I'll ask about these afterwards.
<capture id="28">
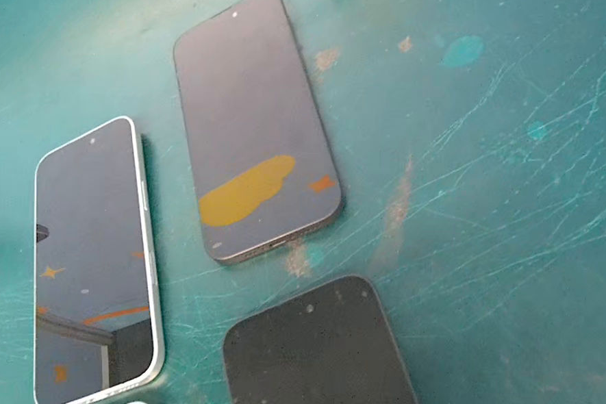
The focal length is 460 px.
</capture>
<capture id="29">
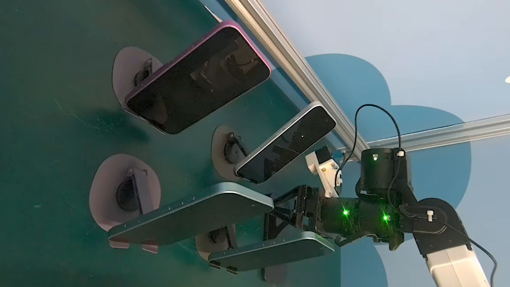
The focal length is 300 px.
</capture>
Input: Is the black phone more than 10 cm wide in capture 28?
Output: no
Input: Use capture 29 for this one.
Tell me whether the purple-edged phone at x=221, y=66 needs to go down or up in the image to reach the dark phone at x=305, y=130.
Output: down
